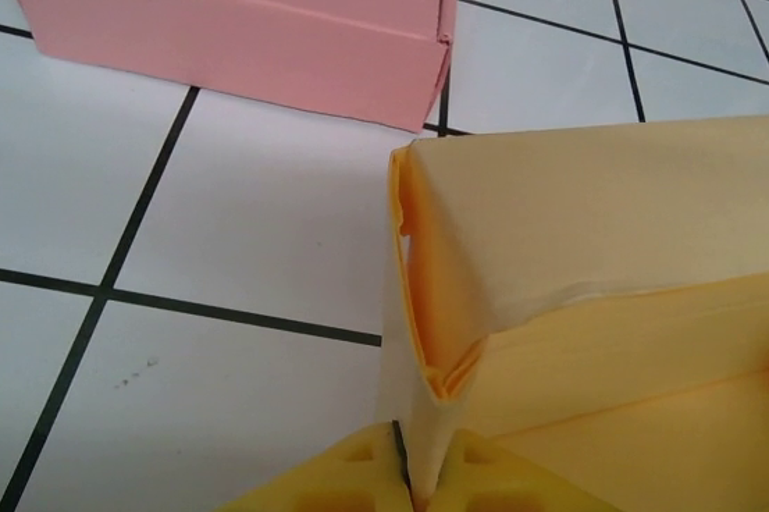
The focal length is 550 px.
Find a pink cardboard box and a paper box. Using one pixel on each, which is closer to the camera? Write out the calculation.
Pink cardboard box: at (310, 16), depth: about 18.7 cm
Paper box: at (604, 291), depth: about 8.0 cm
Comparison: 8.0 < 18.7
Answer: paper box
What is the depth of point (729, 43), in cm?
32.8
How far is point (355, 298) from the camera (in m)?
0.181
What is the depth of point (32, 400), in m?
0.143
